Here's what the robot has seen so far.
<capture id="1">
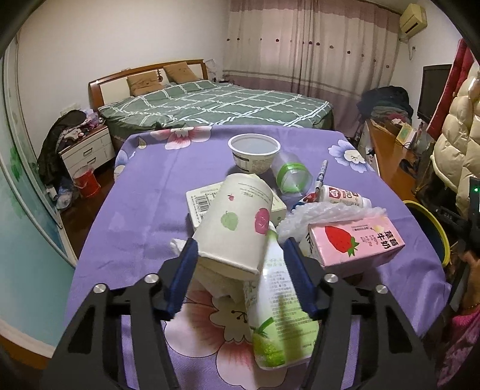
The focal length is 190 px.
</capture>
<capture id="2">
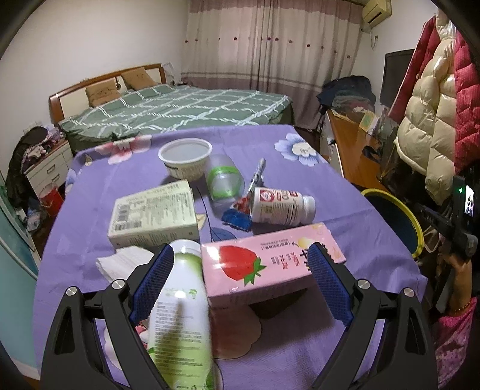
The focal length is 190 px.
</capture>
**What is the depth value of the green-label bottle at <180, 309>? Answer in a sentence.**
Relative to the camera, the green-label bottle at <180, 309> sits at a depth of 11.5 cm.

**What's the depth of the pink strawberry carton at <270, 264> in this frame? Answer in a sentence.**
The depth of the pink strawberry carton at <270, 264> is 13.3 cm.

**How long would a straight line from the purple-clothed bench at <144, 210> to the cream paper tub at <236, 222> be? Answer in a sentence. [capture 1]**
A string stretched from the purple-clothed bench at <144, 210> to the cream paper tub at <236, 222> would measure 19.1 cm.

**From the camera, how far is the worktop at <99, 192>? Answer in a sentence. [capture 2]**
Seen from the camera, the worktop at <99, 192> lies at a depth of 28.2 cm.

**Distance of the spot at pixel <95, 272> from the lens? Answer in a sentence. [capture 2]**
The spot at pixel <95, 272> lies at roughly 16.8 cm from the camera.

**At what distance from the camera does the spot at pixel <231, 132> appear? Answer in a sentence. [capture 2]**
From the lens, the spot at pixel <231, 132> is about 45.3 cm away.

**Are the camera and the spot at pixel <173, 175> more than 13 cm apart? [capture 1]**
yes

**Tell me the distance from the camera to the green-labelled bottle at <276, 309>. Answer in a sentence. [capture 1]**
The green-labelled bottle at <276, 309> appears at a camera distance of 11.8 cm.

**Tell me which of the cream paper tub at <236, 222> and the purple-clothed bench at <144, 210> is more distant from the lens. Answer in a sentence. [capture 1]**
Ranking the cream paper tub at <236, 222> and the purple-clothed bench at <144, 210> by depth, the farther comes out as the purple-clothed bench.

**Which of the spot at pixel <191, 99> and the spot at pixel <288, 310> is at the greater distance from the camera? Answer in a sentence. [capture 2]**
Between the spot at pixel <191, 99> and the spot at pixel <288, 310>, the one lying at greater depth is the spot at pixel <191, 99>.

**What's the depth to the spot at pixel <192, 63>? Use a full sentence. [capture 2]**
The distance from the camera to the spot at pixel <192, 63> comes out to 265.4 cm.

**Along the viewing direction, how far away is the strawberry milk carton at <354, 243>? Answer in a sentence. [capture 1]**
The strawberry milk carton at <354, 243> lies at roughly 14.4 cm from the camera.

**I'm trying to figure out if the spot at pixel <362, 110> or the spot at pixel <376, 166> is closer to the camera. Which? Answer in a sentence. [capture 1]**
The nearer to the camera, of the spot at pixel <362, 110> and the spot at pixel <376, 166>, is the spot at pixel <376, 166>.

